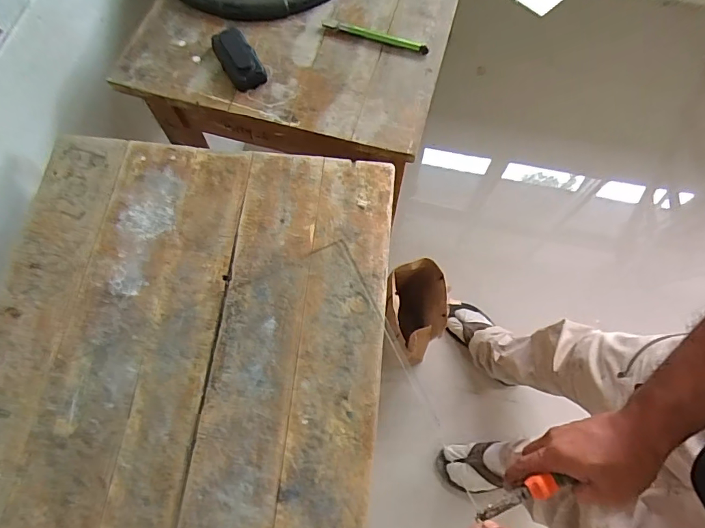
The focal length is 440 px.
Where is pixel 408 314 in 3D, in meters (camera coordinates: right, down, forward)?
(0.142, 0.127, 1.109)

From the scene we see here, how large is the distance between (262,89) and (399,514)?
1.02 metres

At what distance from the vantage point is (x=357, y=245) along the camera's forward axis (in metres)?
0.56

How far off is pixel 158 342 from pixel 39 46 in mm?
481

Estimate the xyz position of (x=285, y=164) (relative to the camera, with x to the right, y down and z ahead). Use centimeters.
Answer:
(-9.2, -13.7, 60.0)

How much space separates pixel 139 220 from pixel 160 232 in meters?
0.04

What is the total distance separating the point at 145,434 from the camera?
1.555ft

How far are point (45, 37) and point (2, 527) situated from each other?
0.64m

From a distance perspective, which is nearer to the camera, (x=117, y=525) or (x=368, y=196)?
(x=117, y=525)

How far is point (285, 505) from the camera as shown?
452 mm

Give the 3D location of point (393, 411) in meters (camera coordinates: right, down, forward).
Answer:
(0.110, 0.398, 1.189)

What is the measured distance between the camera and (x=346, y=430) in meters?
0.48

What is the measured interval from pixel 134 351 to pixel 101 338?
0.145 feet

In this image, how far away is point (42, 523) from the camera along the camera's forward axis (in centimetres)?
44.3

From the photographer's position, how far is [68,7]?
0.67 m

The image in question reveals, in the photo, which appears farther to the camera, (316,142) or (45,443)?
(316,142)

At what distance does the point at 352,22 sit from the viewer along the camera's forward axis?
0.73 m

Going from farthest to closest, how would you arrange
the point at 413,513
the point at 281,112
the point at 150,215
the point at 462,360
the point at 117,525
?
the point at 462,360 > the point at 413,513 > the point at 281,112 > the point at 150,215 > the point at 117,525

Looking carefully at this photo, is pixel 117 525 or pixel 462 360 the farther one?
pixel 462 360

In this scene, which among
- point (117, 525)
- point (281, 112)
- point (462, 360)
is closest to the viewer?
point (117, 525)

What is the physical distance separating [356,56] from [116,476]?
65.1 cm

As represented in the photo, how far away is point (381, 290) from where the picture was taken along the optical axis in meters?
0.54

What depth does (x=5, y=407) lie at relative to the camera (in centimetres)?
48.3
